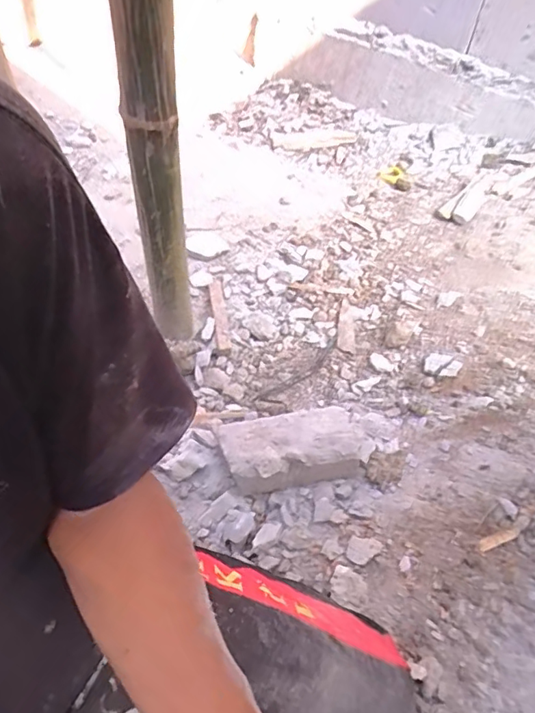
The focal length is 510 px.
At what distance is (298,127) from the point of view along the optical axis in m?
1.559

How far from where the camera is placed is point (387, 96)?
1.488 meters

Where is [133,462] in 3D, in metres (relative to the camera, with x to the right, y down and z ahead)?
(-0.095, 0.076, 0.365)

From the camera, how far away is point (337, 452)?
0.764 m

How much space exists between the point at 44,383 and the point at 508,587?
2.137ft

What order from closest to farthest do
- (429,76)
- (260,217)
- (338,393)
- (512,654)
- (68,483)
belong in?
1. (68,483)
2. (512,654)
3. (338,393)
4. (260,217)
5. (429,76)

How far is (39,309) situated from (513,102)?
138.6 cm

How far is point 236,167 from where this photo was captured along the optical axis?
1.374 metres

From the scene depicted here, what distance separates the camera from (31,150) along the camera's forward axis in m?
0.203

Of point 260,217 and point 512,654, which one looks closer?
point 512,654

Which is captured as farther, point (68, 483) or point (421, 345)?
point (421, 345)

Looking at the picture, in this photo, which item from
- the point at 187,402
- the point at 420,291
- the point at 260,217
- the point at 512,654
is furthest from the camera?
the point at 260,217

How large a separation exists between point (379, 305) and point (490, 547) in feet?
1.674

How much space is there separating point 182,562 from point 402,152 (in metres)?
1.347

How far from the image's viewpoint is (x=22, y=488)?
271 millimetres

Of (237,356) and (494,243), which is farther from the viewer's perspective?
(494,243)

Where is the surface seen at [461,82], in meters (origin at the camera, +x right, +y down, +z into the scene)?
(0.509, -0.719, 1.350)

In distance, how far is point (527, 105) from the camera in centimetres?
125.2

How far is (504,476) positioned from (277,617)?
0.429 m

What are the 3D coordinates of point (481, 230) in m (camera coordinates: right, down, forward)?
(0.475, -0.281, 1.143)

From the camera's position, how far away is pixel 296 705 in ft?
1.525

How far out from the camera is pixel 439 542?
0.702m

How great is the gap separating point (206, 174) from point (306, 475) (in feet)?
2.899
